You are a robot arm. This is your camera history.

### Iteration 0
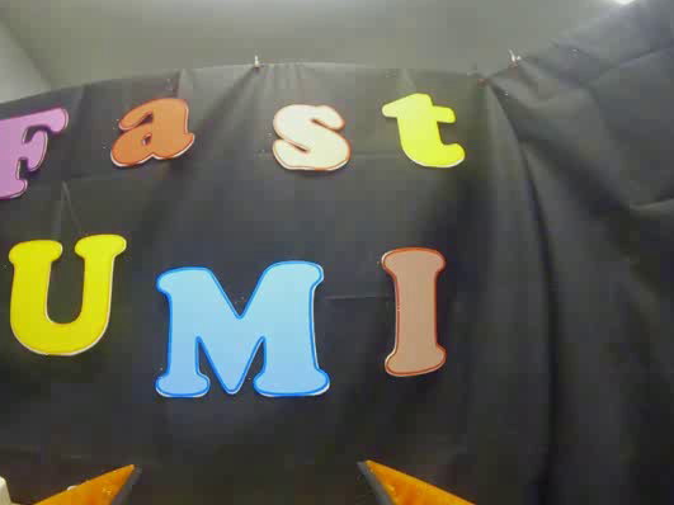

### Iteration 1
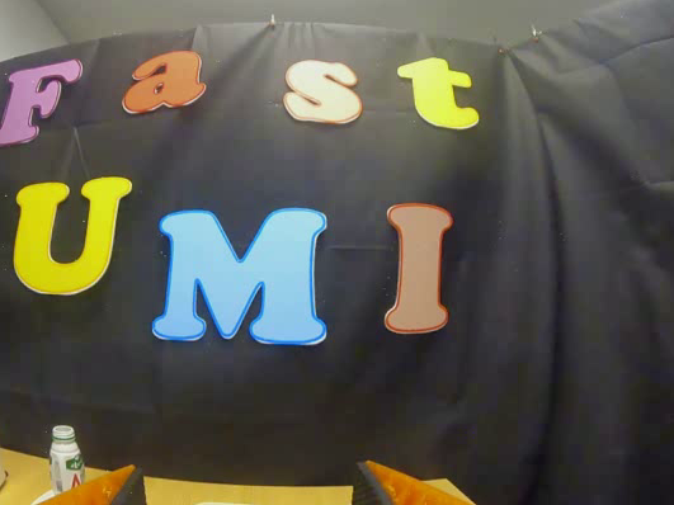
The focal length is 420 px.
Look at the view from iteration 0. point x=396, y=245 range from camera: 0.926 metres.
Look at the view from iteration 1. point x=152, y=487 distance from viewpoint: 0.625 metres.
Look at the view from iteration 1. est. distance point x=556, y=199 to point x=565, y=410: 0.549 metres.
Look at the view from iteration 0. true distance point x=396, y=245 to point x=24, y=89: 2.350 metres.
